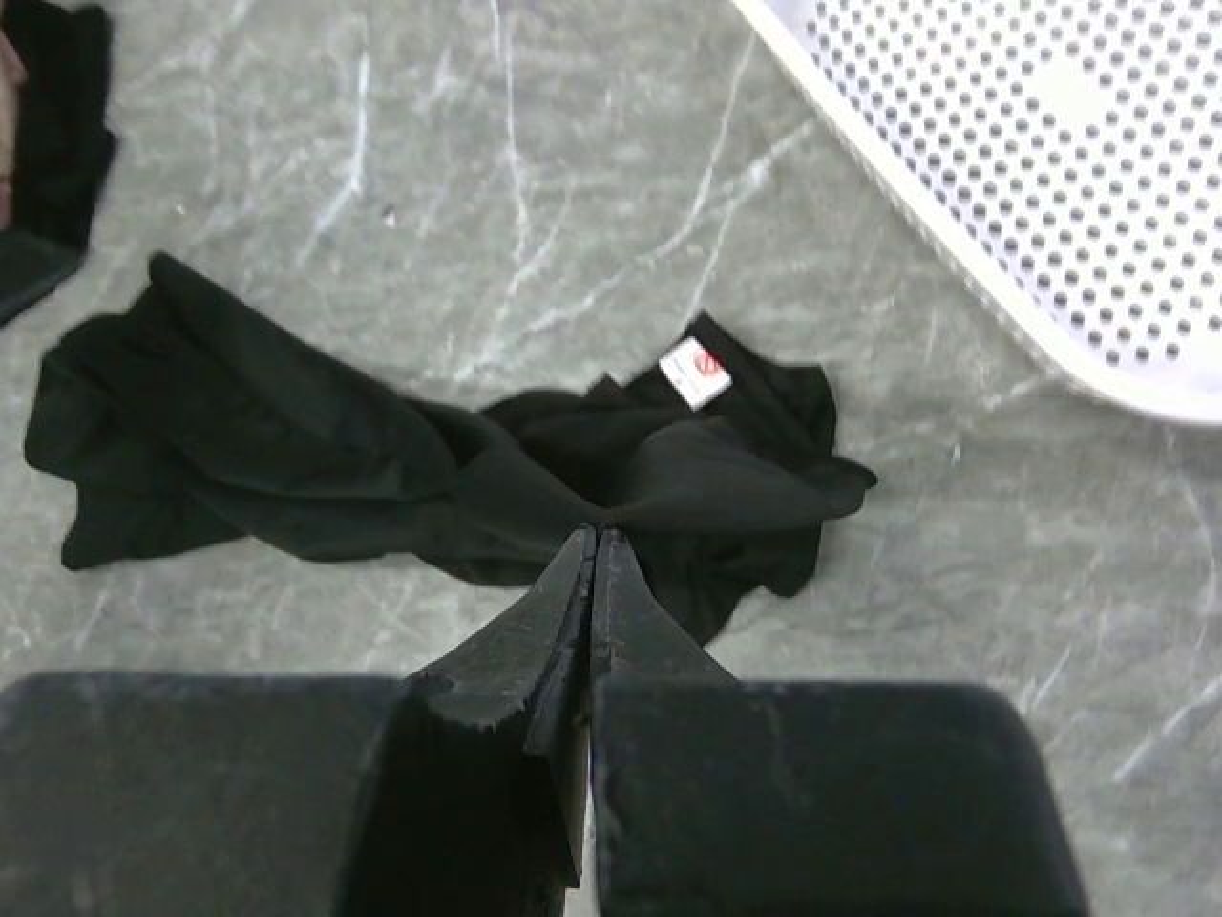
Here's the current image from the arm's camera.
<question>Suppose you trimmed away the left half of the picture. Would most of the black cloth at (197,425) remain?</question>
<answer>No.</answer>
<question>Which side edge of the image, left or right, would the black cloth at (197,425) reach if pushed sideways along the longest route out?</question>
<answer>Right.</answer>
